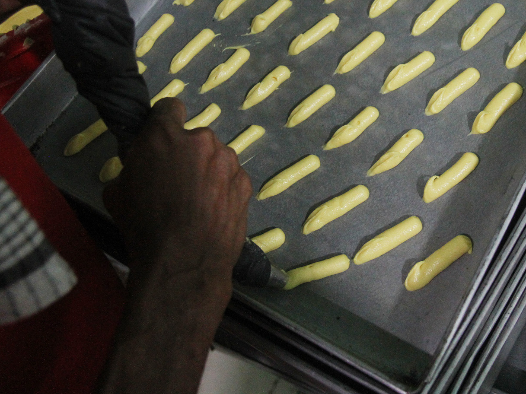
Edge to edge, the piped dough stick at <389, 239> spans 0.017 meters.
From the look of it, the piped dough stick at <389, 239> is 0.635 meters from the camera.
